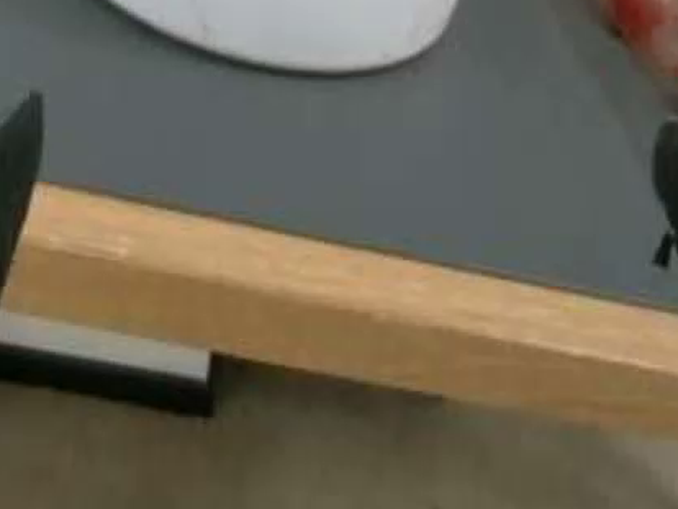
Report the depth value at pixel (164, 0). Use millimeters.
297 millimeters
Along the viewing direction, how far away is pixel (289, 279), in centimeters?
24.3 centimeters
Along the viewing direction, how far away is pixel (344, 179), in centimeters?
28.2 centimeters
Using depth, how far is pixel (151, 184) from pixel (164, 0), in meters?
0.070 meters
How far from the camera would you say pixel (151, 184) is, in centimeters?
25.4 centimeters
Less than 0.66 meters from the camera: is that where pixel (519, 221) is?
Yes
